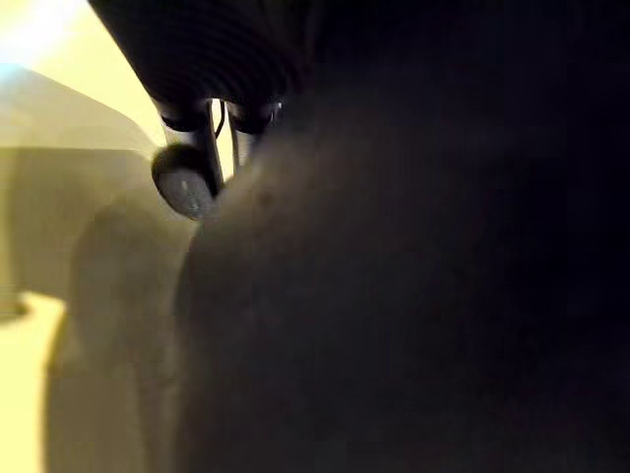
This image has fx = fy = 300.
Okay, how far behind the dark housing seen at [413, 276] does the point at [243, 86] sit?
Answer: About 3.7cm.
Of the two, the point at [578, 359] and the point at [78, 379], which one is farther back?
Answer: The point at [78, 379].
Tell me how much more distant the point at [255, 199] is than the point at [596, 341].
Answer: About 4.9cm.
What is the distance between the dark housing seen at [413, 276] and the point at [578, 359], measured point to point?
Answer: About 2.5cm.
